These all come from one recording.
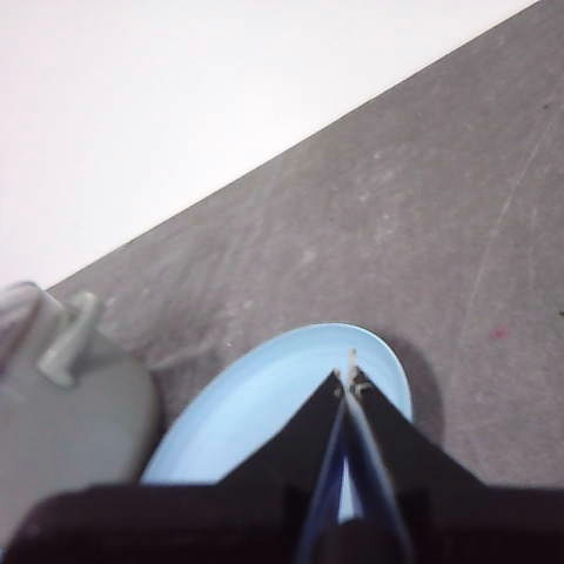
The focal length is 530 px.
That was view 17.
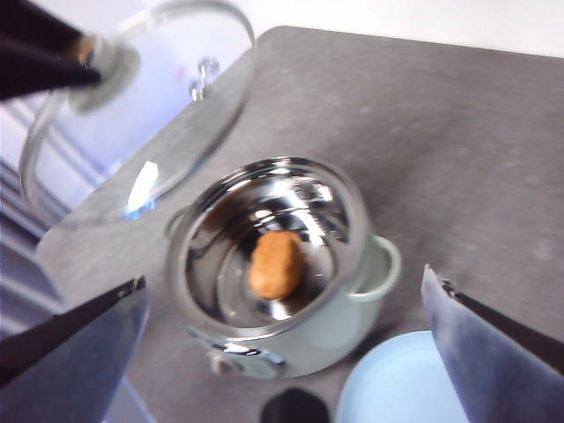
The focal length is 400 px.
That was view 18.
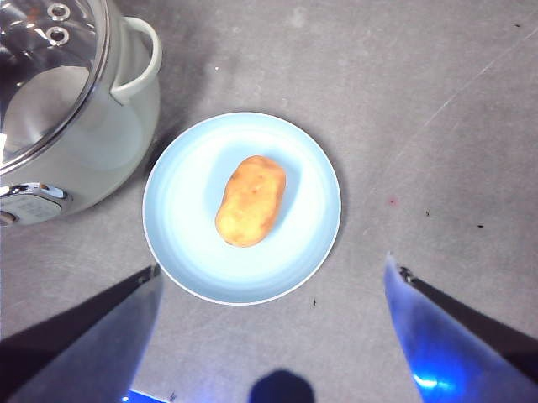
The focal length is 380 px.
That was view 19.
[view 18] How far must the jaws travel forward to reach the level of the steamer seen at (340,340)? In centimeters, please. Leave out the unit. 22.4
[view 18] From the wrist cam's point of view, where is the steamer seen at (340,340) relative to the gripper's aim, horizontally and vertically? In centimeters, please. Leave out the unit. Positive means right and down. (5.5, 20.6)
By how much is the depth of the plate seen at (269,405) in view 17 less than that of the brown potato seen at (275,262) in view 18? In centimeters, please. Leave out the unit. 8.0
